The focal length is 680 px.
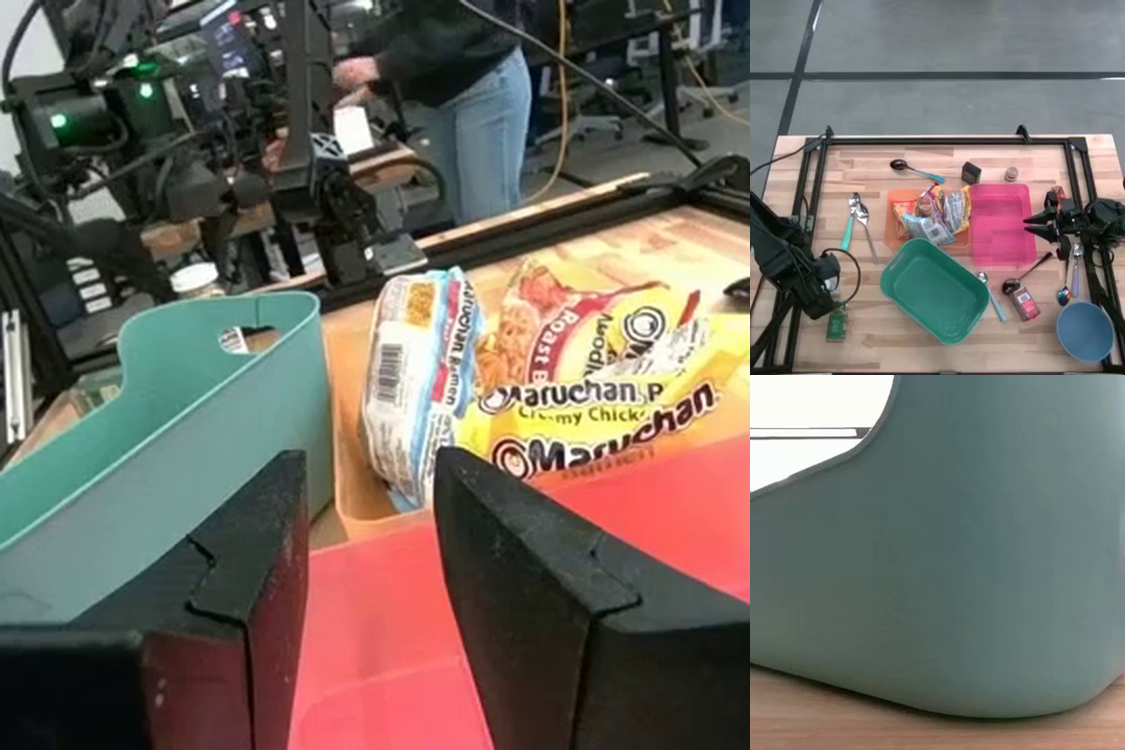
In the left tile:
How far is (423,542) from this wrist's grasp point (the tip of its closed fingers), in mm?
170

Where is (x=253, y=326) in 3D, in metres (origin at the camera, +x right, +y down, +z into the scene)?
(-0.083, -0.033, 0.455)

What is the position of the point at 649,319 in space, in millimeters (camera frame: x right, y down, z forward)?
(137, -28, 350)

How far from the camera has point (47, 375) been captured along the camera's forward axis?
769 mm

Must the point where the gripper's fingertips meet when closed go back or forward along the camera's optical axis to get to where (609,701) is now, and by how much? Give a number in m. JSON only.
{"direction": "back", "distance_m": 0.051}

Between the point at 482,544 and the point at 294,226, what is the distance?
66.6cm

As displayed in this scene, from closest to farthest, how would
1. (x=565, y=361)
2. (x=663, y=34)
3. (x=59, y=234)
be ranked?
(x=565, y=361) → (x=59, y=234) → (x=663, y=34)

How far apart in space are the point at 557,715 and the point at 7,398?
77.2cm

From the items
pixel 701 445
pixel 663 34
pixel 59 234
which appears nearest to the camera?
pixel 701 445

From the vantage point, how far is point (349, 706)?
0.283 metres

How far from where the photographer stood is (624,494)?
0.271 m

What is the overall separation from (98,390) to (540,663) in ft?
2.430

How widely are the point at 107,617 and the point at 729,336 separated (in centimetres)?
27.4

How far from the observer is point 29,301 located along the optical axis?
737 millimetres

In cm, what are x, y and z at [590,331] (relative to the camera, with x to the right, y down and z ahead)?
(11.1, -2.2, 36.1)

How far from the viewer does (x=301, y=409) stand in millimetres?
375

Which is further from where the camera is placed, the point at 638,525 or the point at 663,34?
the point at 663,34

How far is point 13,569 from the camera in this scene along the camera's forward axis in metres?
0.217

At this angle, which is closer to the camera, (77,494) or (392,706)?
(77,494)

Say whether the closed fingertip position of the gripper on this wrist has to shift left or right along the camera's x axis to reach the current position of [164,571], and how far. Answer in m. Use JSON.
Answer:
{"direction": "left", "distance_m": 0.023}

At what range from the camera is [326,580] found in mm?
274

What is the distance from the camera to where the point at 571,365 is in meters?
0.355

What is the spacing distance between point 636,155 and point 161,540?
383.4cm

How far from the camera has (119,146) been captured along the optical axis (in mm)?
556

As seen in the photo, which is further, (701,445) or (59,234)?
(59,234)

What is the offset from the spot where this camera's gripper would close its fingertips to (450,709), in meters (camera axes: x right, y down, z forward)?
(0.028, 0.114, 0.162)

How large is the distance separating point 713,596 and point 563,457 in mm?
214
